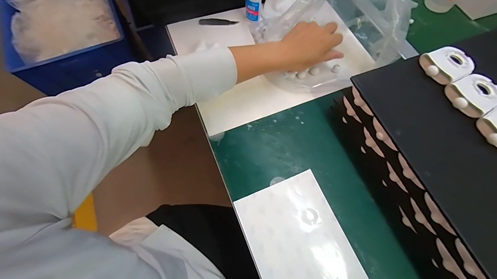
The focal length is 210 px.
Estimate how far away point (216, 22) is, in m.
0.469
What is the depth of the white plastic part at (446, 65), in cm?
32.7
